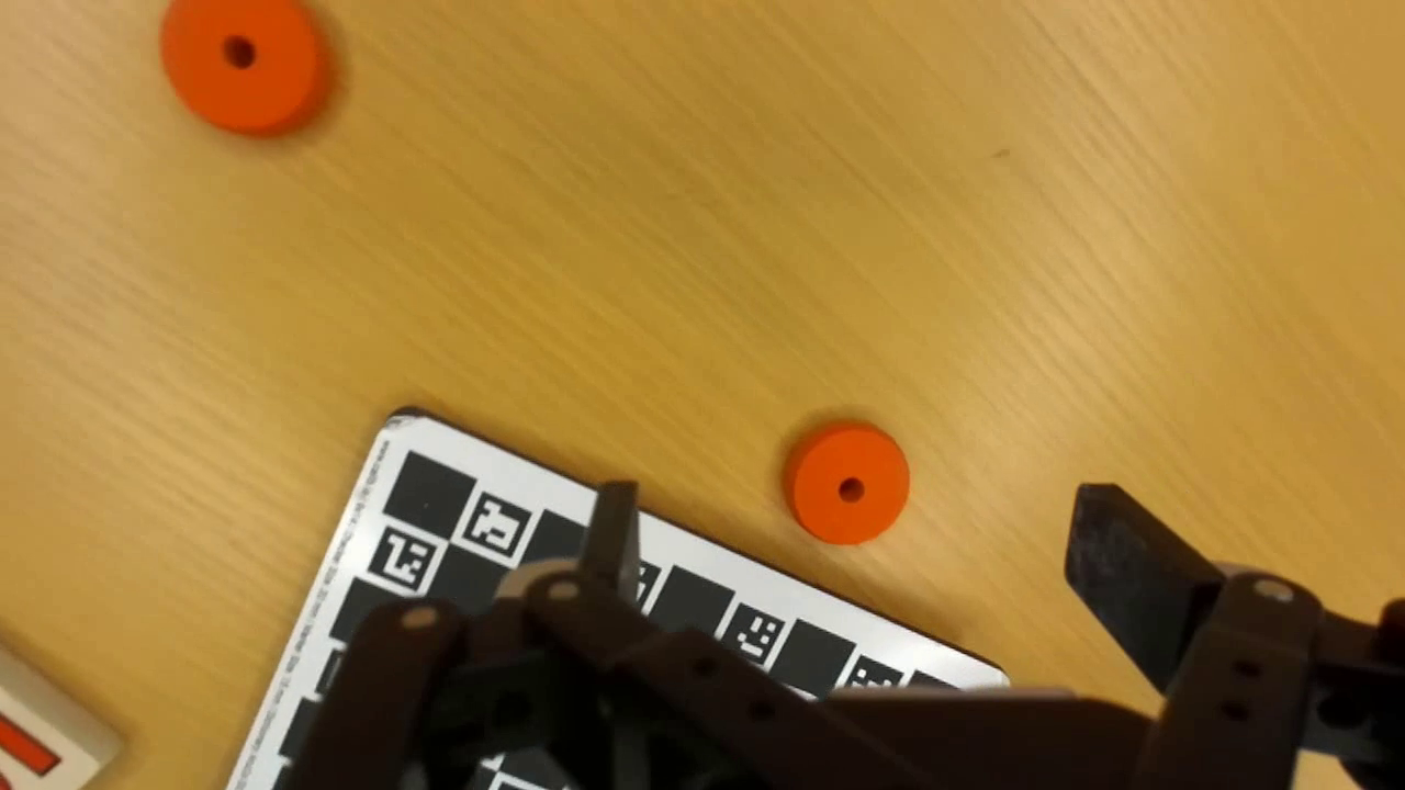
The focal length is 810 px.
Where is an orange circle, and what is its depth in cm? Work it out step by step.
Pixel: (849, 516)
Edges: (780, 482), (910, 482)
Span in the image = 910 - 780 = 130 px
True span: about 3.8 cm
Depth = focal length * true span / span in the image = 810 * 3.8 / 130 = 23.7 cm
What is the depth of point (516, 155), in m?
0.212
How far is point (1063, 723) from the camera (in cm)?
9.1
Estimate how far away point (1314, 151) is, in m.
0.237
